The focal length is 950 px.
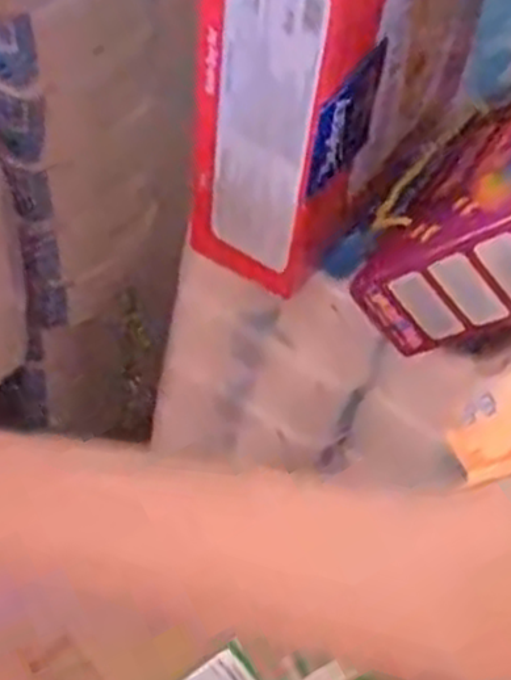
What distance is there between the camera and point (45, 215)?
3.508 feet

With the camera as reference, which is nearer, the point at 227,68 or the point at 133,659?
the point at 227,68

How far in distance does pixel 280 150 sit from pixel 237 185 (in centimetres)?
5.7

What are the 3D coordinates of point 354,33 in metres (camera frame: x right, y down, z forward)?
(0.056, -0.176, 0.553)

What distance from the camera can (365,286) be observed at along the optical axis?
2.052 ft

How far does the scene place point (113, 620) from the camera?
678 millimetres

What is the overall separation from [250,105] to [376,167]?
0.127 meters

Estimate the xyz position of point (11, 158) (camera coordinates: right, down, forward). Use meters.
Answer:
(-0.246, -0.183, 0.950)

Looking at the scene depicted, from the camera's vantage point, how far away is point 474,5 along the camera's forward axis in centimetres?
70.8

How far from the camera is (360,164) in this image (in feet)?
2.113

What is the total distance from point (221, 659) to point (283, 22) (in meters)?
0.391

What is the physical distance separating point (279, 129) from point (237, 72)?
0.136 ft

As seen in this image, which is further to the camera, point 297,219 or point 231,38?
point 297,219

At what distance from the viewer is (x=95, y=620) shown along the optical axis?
2.220ft

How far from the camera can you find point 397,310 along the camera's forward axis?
0.634 metres

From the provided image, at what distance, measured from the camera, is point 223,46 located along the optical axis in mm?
543

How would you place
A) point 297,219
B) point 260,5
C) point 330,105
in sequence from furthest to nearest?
point 297,219
point 330,105
point 260,5

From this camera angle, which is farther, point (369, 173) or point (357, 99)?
point (369, 173)

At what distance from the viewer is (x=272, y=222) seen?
639 millimetres

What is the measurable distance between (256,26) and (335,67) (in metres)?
0.055

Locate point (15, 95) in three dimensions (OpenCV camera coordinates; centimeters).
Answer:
(-22.4, -22.8, 87.9)

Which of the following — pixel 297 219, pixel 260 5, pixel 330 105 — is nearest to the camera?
pixel 260 5

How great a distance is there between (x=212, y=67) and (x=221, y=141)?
0.051m
